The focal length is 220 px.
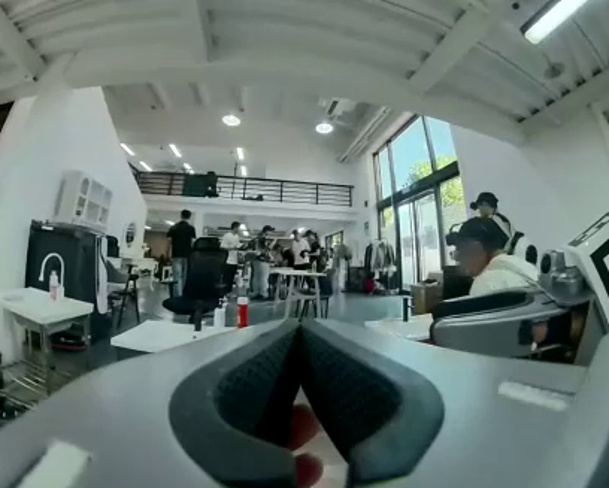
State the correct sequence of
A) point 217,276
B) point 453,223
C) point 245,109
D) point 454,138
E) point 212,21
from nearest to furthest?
point 212,21, point 217,276, point 454,138, point 453,223, point 245,109

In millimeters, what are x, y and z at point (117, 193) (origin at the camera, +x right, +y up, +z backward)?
(-3390, 808, -3293)

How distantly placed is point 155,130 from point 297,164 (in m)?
4.928

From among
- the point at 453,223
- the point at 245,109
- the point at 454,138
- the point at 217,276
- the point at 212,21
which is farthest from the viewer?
the point at 245,109

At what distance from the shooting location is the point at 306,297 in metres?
2.970

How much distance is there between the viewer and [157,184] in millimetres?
6252

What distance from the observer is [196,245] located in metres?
2.472

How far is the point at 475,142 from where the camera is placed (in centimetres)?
286.2

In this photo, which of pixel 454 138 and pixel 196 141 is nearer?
pixel 454 138

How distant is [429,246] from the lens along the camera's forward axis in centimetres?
455.9

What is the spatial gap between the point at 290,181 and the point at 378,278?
387.7 cm

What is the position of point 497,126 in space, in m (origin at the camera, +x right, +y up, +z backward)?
(2.280, 1.286, -1.918)

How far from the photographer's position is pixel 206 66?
1289 mm

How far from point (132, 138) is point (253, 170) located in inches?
172.94

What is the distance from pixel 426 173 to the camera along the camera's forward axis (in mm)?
4471

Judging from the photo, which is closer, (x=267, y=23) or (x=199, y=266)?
(x=267, y=23)

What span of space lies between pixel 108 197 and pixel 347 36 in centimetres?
406.8

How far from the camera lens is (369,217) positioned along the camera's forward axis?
6.568m

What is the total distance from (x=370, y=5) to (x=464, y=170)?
10.361 ft

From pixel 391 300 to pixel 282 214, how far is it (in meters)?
3.913

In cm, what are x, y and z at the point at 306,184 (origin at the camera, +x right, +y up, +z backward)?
(7.4, 188.8, -694.0)

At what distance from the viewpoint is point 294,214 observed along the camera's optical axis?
6.838m

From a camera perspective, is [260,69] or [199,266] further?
[199,266]
